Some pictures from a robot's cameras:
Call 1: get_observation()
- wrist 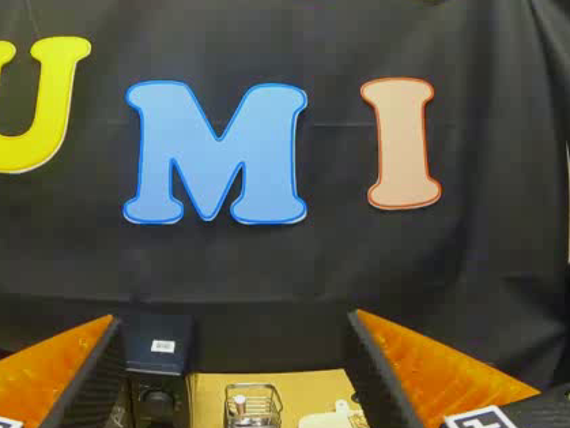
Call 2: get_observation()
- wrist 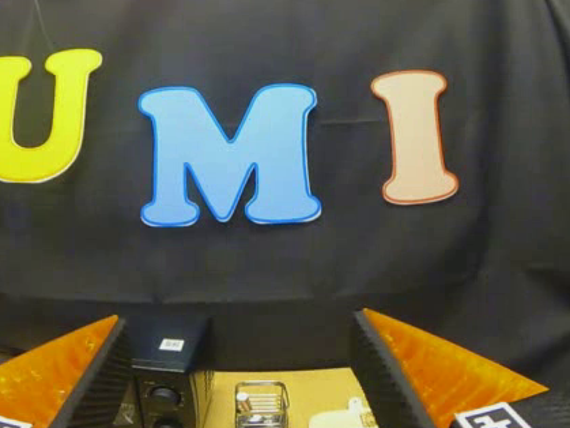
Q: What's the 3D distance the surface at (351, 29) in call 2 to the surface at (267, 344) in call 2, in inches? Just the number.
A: 29.8
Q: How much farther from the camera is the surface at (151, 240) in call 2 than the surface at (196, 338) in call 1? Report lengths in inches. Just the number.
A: 7.0
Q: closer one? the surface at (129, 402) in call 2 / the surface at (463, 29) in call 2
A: surface at (129, 402) in call 2
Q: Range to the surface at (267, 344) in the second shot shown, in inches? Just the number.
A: 33.7
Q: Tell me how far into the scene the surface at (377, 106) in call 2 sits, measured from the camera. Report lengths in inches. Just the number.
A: 33.6
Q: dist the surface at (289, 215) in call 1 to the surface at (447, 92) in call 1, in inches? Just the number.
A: 18.4
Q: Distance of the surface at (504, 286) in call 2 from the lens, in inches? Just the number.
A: 33.9
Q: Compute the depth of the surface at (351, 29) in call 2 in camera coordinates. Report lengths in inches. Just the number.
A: 33.3
